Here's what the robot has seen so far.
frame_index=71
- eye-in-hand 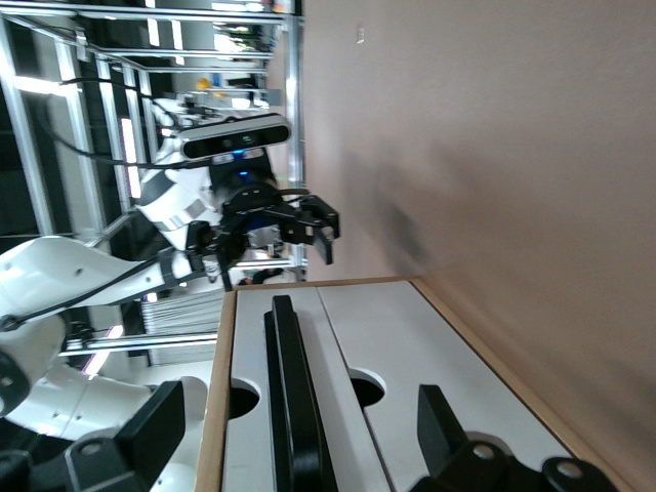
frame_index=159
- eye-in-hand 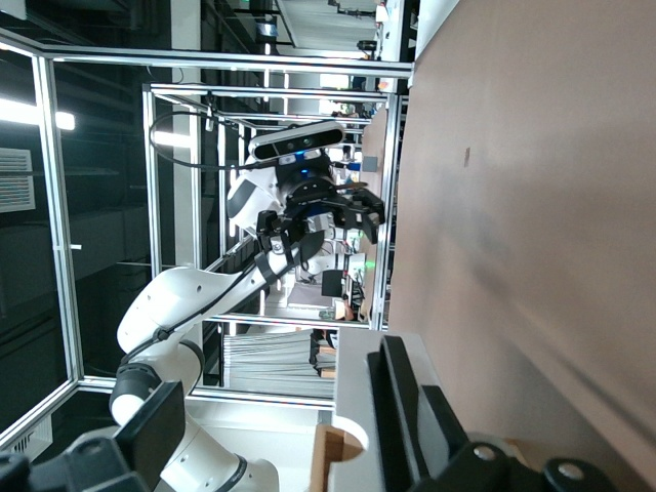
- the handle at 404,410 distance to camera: 219 millimetres
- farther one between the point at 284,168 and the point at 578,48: the point at 284,168
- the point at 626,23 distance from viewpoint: 277 millimetres
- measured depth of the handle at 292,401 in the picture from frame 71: 197 millimetres
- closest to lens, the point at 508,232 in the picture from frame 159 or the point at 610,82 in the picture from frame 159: the point at 610,82 in the picture from frame 159
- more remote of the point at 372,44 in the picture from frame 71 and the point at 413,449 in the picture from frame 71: the point at 372,44 in the picture from frame 71
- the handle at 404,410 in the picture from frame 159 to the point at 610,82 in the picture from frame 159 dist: 278 millimetres
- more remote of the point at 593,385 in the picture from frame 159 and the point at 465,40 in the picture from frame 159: the point at 465,40 in the picture from frame 159
